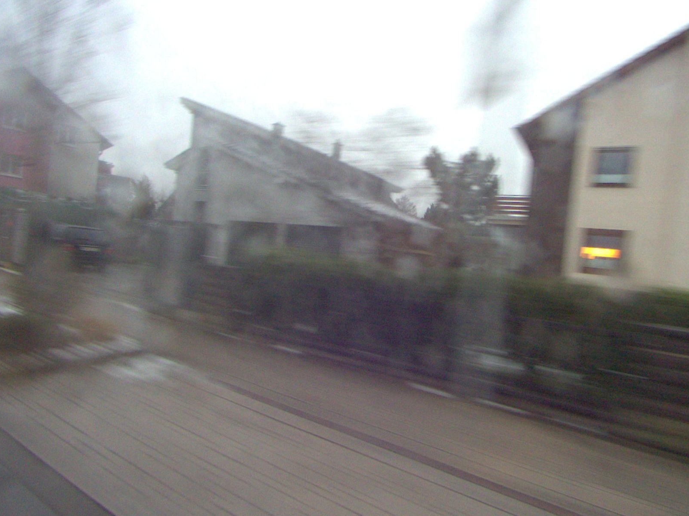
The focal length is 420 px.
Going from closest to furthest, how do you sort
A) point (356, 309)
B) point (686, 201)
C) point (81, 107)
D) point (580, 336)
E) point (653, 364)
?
point (653, 364), point (580, 336), point (81, 107), point (356, 309), point (686, 201)

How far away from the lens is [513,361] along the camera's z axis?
4.97 m

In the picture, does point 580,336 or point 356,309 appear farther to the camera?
point 356,309

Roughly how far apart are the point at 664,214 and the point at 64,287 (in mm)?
16284

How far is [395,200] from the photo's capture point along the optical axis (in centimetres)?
934

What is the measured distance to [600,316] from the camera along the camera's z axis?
447cm

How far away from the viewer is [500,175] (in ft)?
14.9

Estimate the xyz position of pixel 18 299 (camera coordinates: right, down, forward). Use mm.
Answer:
(-4269, 531, 5676)

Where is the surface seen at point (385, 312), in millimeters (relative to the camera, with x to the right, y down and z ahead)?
(565, 734, 5845)

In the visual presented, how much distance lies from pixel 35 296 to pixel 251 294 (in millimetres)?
2930

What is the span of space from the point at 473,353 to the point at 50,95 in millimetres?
5949

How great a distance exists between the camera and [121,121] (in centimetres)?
552

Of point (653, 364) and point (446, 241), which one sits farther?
point (446, 241)

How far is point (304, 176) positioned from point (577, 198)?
37.8ft

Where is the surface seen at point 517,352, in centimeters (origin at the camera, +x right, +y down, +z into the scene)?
(204, 108, 494)

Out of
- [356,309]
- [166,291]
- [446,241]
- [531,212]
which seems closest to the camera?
[356,309]

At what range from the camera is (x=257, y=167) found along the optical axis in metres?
15.5

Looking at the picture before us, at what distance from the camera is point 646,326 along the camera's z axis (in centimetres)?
418

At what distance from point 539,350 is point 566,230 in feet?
38.9

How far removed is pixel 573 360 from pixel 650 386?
0.79m

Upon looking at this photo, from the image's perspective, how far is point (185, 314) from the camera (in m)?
7.37

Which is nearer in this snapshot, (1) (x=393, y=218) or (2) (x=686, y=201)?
(1) (x=393, y=218)

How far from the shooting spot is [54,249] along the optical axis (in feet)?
44.2
